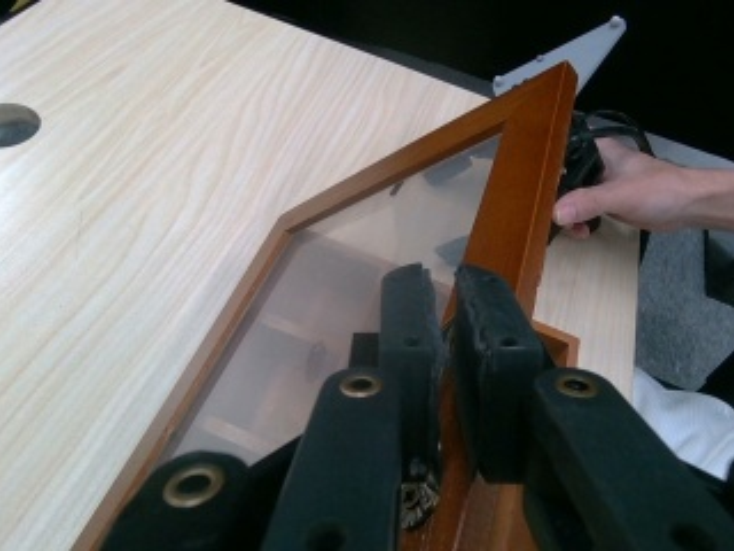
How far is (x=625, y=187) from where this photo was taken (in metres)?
0.33

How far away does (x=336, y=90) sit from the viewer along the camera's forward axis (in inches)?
18.80

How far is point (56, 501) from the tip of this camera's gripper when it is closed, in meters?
0.26

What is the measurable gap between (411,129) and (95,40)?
11.71 inches

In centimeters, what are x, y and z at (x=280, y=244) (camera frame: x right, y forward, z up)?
(-5.4, 31.7, 1.9)

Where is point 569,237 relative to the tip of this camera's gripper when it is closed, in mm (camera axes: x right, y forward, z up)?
(159, 306, 40)

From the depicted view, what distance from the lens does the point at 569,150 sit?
31.9 centimetres

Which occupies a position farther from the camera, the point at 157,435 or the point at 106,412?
the point at 106,412

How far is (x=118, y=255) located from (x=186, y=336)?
7.9 centimetres

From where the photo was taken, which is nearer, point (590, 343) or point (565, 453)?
point (565, 453)

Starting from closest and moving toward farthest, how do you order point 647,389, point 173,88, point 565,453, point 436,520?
point 565,453
point 436,520
point 647,389
point 173,88

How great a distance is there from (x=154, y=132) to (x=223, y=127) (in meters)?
0.05

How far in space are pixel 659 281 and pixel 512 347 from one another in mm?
1412

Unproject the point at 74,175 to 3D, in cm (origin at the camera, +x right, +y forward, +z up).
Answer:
(-21.5, 37.6, 7.3)

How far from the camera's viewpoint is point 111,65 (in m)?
0.45

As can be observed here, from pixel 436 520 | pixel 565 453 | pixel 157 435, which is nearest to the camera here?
pixel 565 453

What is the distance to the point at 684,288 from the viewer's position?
1273 mm

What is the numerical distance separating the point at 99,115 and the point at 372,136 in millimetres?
224

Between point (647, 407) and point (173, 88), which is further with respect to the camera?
point (173, 88)

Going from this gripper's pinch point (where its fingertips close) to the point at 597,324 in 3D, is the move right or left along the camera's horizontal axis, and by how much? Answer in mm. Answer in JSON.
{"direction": "right", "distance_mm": 164}

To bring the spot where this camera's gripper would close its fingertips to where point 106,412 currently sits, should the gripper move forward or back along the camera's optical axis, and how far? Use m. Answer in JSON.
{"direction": "forward", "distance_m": 0.178}

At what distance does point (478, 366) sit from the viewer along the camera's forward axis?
0.08 m

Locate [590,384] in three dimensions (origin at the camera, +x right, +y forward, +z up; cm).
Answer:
(3.3, 7.1, -1.6)

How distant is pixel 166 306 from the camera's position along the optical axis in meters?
0.33

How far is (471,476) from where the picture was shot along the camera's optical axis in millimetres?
88

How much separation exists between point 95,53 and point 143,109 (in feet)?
0.27

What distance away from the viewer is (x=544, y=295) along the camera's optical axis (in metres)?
0.38
